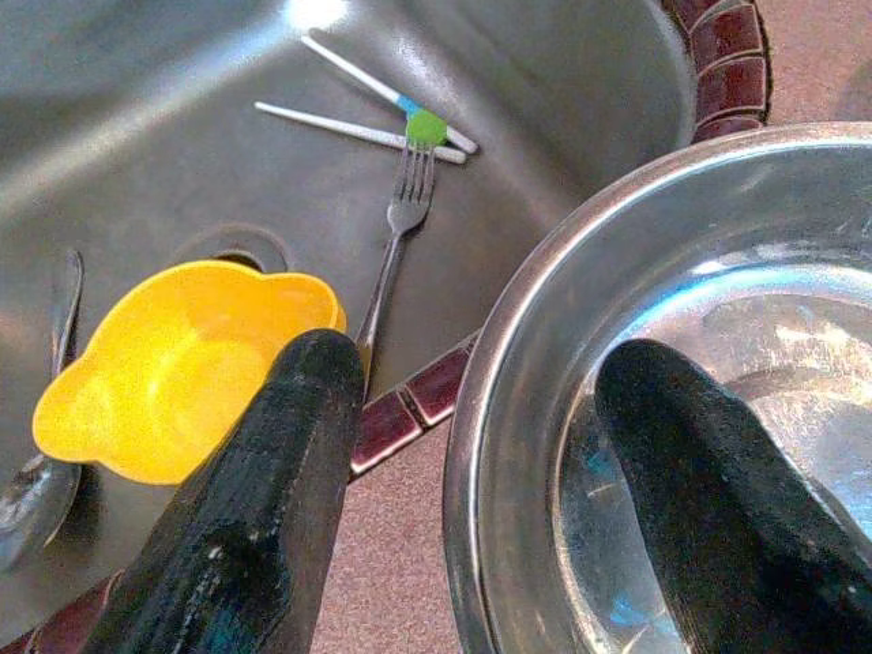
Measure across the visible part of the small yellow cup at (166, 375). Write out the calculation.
Physical size ≈ 12.1 cm
Edge pixels: (75, 462), (274, 274)
Size in the image = √((274 - 75)² + (462 - 274)²) = 274 px
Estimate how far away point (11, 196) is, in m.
0.34
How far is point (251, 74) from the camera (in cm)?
37.2
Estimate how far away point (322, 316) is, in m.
0.26
